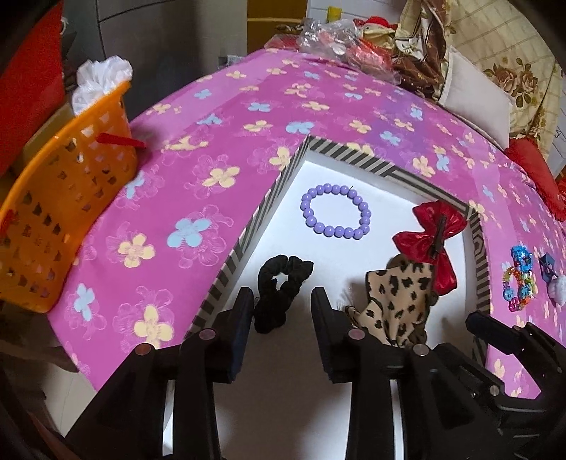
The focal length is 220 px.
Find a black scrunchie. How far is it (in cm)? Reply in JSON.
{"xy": [274, 302], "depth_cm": 14.8}
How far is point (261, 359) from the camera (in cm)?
13.6
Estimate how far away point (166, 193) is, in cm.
20.8
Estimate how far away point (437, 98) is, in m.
0.566
